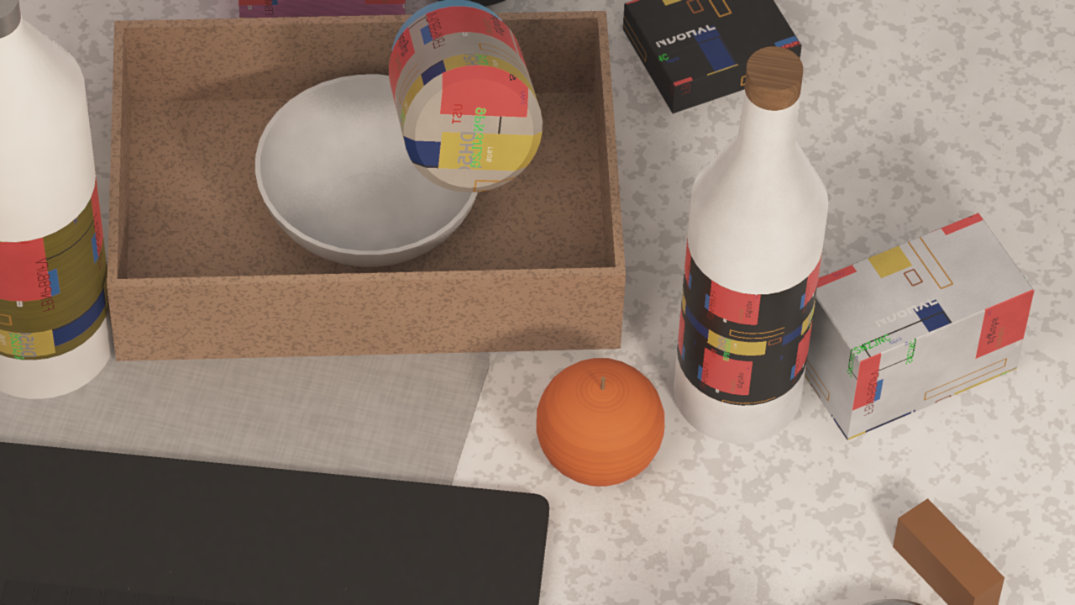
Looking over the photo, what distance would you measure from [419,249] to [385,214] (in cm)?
7.0

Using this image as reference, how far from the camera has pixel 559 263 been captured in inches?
88.35

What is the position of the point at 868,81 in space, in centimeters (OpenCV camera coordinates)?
(20.9, -14.0, 233.8)

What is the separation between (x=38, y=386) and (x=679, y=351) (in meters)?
0.376

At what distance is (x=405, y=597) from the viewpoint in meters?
2.094

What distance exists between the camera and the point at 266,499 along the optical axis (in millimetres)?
2130

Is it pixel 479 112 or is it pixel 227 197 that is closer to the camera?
pixel 479 112

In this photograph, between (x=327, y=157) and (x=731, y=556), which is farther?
(x=327, y=157)

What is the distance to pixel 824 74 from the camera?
92.16 inches

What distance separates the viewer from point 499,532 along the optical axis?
83.49 inches

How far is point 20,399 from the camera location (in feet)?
7.156

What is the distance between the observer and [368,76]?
2264mm

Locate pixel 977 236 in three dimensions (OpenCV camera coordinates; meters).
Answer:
(0.257, -0.039, 2.167)

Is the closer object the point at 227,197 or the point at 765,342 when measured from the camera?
the point at 765,342

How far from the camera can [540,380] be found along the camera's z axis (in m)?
2.199

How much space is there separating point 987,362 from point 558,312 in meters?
0.255

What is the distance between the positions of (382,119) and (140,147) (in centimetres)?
15.1

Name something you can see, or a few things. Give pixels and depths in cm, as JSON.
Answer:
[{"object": "bottle", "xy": [752, 266], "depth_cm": 203.4}, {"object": "box", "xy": [916, 325], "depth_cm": 212.9}]
